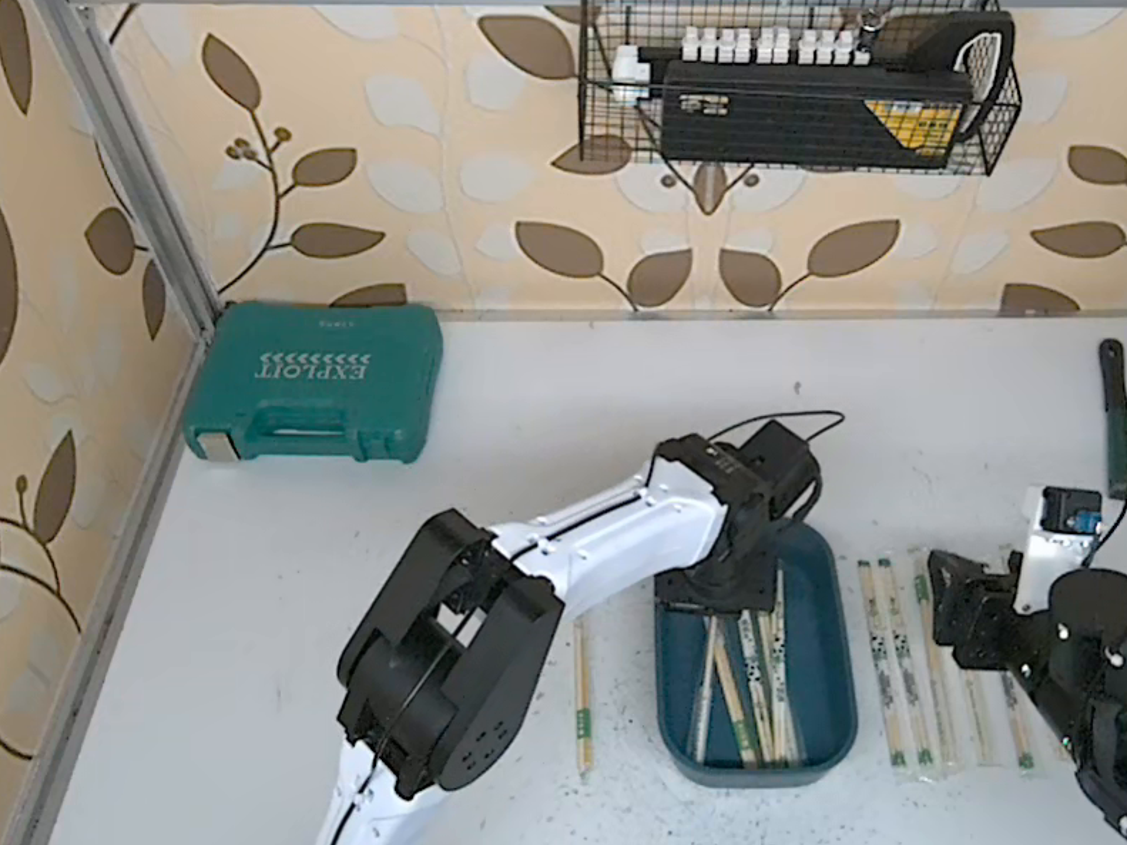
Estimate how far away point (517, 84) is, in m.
1.019
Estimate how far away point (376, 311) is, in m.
1.186
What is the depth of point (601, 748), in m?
0.909
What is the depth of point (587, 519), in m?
0.627
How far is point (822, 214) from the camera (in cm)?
115.2
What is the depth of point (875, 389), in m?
1.164
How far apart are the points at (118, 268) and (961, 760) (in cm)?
95.4
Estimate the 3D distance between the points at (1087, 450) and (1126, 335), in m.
0.179
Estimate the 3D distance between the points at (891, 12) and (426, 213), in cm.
52.3
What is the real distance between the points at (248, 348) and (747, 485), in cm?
69.2
